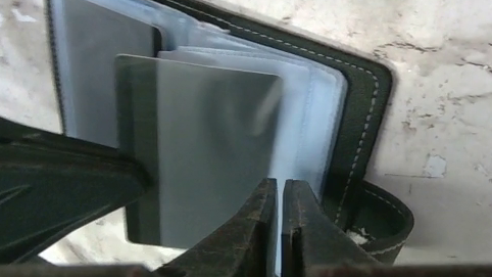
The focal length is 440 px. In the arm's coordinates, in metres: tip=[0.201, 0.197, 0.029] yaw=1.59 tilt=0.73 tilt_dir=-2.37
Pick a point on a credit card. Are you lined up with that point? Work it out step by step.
Credit card: at (205, 145)
Where the gripper would land, going straight down: (308, 168)
Error right in the image ≈ -0.030 m
Error up in the image ≈ 0.010 m
Image right, in the arm's axes = (cos(yaw), sin(yaw)) = (cos(1.59), sin(1.59)) = (-0.019, 1.000)
Image up, in the arm's axes = (-sin(yaw), cos(yaw)) = (-1.000, -0.019)
Move = error right × image right + error up × image up = -0.030 × (-0.019, 1.000) + 0.010 × (-1.000, -0.019) = (-0.009, -0.030) m
New position = tip + move = (0.201, 0.197) + (-0.009, -0.030) = (0.192, 0.167) m
Distance to move = √((-0.009)² + (-0.030)²) = 0.031 m
Lined up (within 0.02 m)? 0.031 ≥ 0.02, so no
